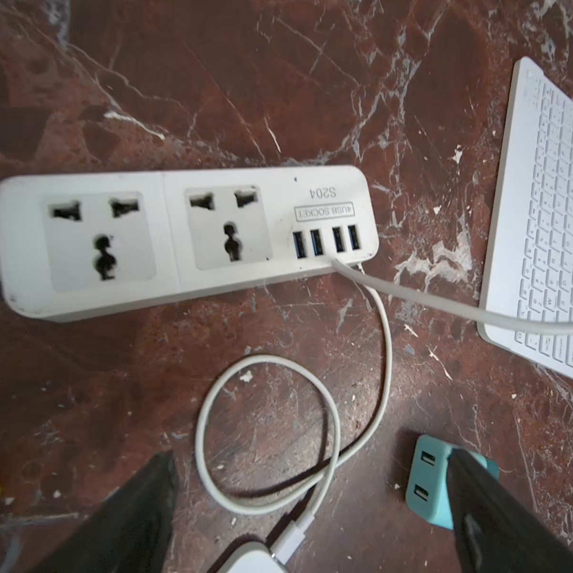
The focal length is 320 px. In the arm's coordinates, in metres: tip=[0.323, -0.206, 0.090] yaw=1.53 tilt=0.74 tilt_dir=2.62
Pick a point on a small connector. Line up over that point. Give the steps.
Small connector: at (290, 537)
Going straight down, the gripper lands at: (251, 415)
Offset right in the image ≈ 0.020 m
Offset up in the image ≈ -0.055 m
Image right, in the arm's axes = (cos(yaw), sin(yaw)) = (cos(1.53), sin(1.53)) = (0.041, 0.999)
Image up, in the arm's axes = (-sin(yaw), cos(yaw)) = (-0.999, 0.041)
Move = offset right * image right + offset up * image up = 0.020 * (0.041, 0.999) + (-0.055) * (-0.999, 0.041) = (0.056, 0.018) m
New position = tip + move = (0.323, -0.206) + (0.056, 0.018) = (0.379, -0.188) m
Distance to move = sqrt(0.056^2 + 0.018^2) = 0.059 m
Already lined up (within 0.02 m)? 0.059 >= 0.02, so no
